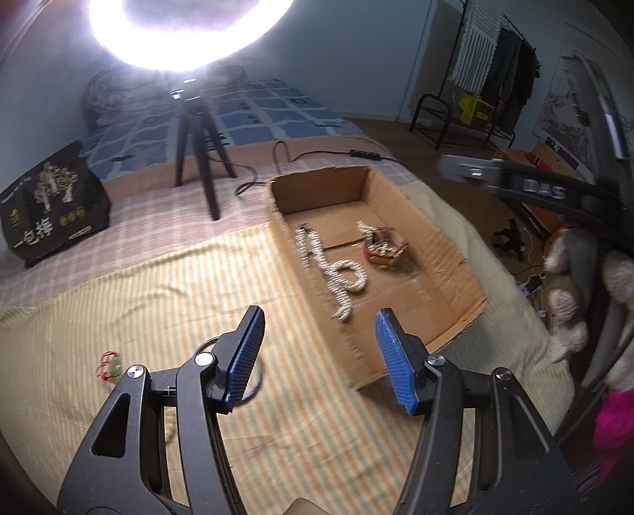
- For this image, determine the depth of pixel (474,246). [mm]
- 361 millimeters
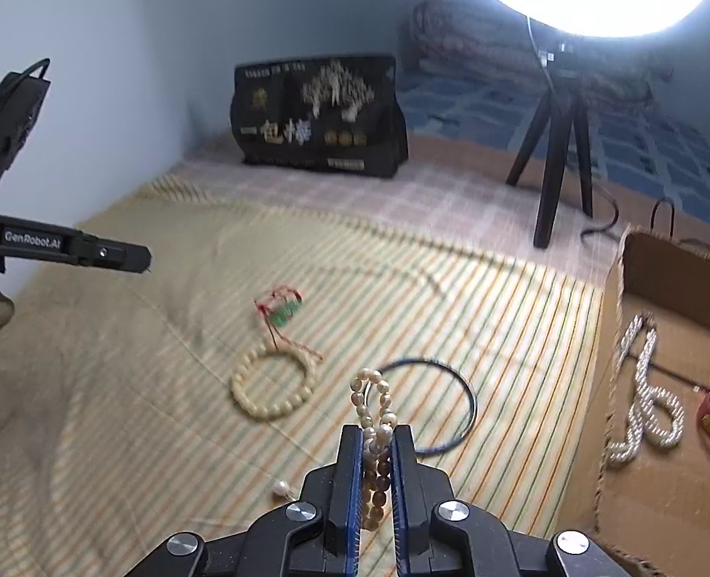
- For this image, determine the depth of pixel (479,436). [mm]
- 205 millimeters
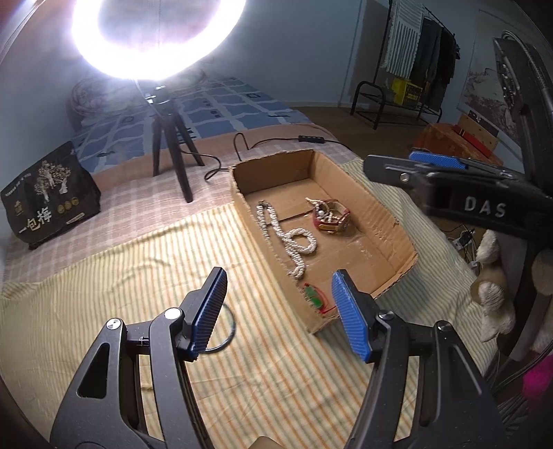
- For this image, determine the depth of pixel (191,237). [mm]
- 290 millimeters
